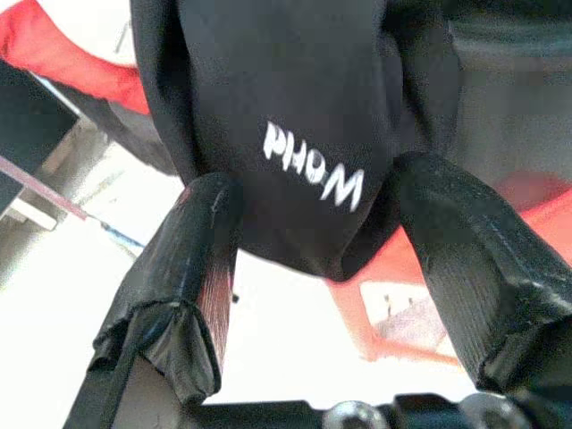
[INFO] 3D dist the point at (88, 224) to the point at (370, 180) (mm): 788
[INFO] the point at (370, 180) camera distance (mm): 94
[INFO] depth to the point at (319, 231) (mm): 115
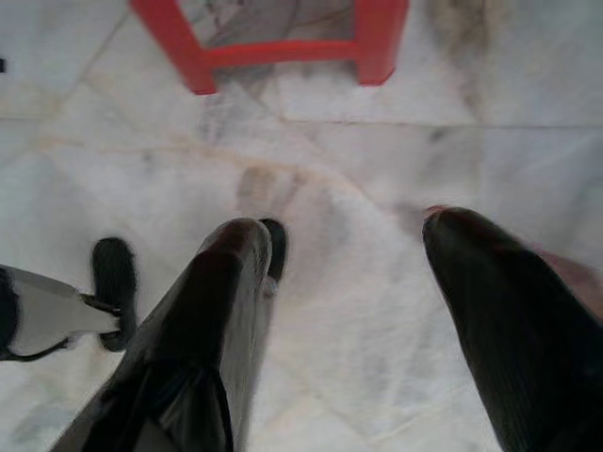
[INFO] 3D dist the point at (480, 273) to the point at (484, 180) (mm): 612
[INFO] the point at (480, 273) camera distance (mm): 74
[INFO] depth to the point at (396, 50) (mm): 520
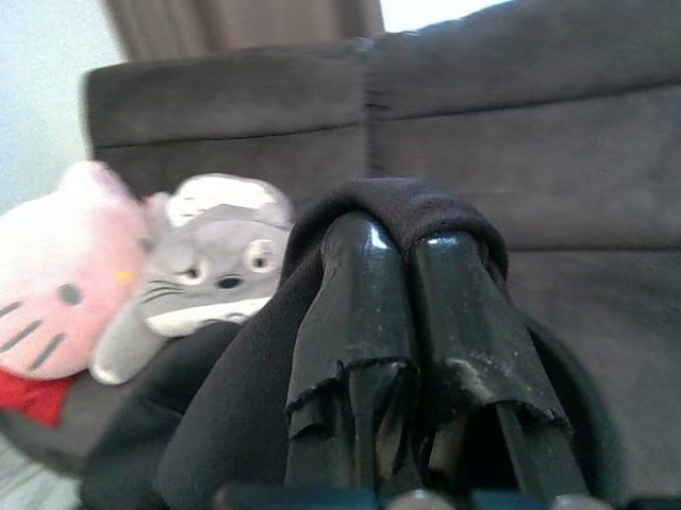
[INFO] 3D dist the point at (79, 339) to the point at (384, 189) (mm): 854
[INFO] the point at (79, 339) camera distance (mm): 772
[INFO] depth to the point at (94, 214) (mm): 880
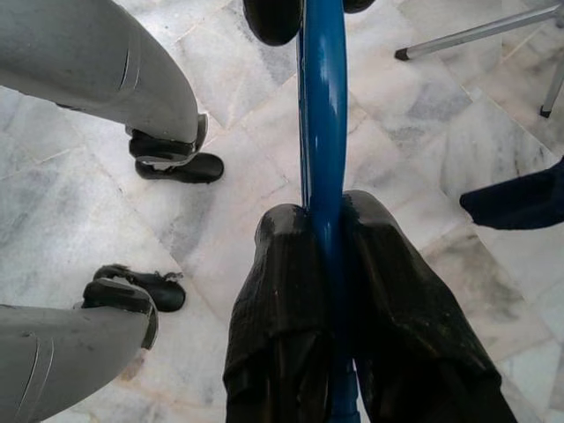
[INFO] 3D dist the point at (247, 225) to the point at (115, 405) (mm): 451
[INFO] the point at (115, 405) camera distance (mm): 715
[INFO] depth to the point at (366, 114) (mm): 889
